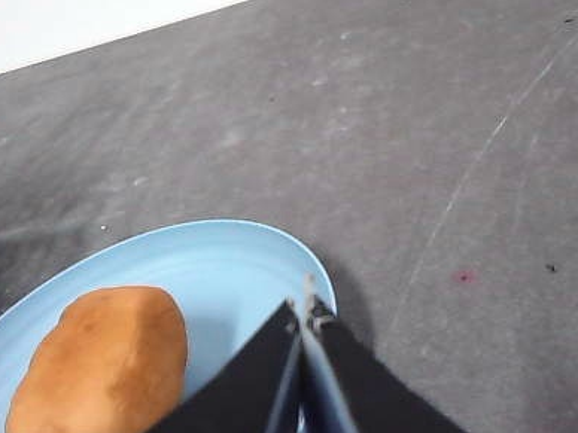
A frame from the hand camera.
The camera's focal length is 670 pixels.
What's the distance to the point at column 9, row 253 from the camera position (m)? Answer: Roughly 0.466 meters from the viewpoint.
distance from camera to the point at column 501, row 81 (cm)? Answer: About 42.8 centimeters.
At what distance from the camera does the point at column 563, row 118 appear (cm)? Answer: Approximately 37.1 centimeters.
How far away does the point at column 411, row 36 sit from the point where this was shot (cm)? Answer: I'd estimate 52.9 centimeters.
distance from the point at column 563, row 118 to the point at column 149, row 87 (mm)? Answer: My estimate is 399 millimeters.
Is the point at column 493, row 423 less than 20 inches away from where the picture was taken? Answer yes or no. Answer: Yes.
